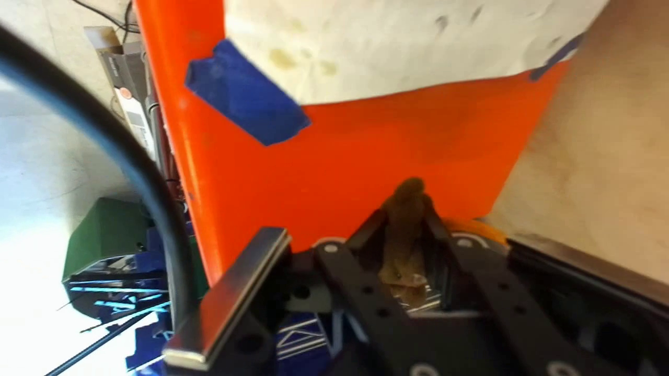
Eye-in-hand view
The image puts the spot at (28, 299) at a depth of 1419mm.
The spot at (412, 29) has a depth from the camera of 179mm.
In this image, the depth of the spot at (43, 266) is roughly 1358mm.
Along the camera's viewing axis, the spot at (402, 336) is 80mm out.
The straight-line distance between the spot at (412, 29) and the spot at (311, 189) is 104mm.
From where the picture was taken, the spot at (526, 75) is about 242mm away.
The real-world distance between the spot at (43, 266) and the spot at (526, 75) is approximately 1642mm.
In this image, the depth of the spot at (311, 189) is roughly 231mm.
